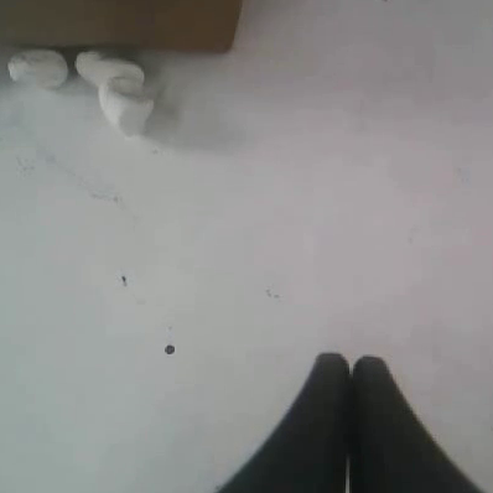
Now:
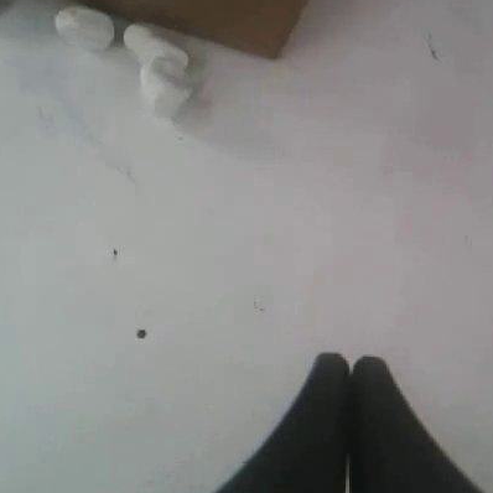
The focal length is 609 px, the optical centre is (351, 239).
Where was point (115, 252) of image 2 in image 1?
[124, 278]
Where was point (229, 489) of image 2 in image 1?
on the gripper
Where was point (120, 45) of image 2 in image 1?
[75, 76]
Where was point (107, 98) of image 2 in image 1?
[76, 131]
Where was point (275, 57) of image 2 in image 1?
[228, 49]
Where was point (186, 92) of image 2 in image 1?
[148, 104]
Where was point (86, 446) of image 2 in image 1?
[136, 467]
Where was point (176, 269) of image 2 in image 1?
[181, 279]
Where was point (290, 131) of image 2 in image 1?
[259, 117]
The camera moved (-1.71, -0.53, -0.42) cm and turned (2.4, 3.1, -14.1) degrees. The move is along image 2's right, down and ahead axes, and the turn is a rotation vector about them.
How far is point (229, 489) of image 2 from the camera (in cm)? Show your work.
In image 1: it moves with the camera, so can't triangulate
Depth by eye ≈ 7.1 cm
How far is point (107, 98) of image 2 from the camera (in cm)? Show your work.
In image 1: (76, 131)
Lens distortion: small
Corrected for the turn = (76, 131) rotated by (-2.4, -3.1, 14.1) degrees = (71, 86)
Shift in x = 71 - 107 = -36 px
Pixels from centre = 71 - 351 = -280 px
Depth = (focal length * move right - pixels from centre * move ahead) / shift = (609 * (-1.71) - (-280) * (-0.42)) / (-36) = (-1041.39 - 117.6) / (-36) = -1158.99 / (-36) = 32.2 cm
